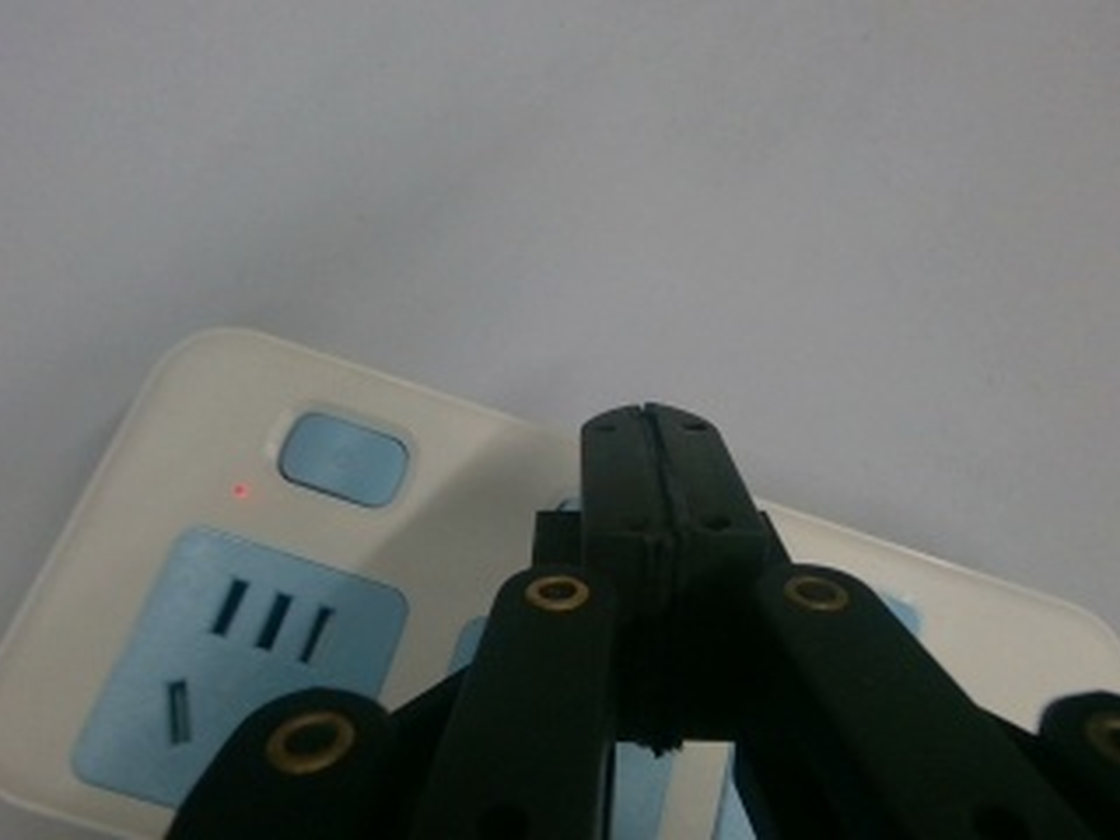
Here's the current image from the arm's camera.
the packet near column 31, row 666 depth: not found
blue switch position in the image: column 344, row 460
pixel of the strip: column 183, row 526
depth to the small red light near column 239, row 491: 4.4 inches
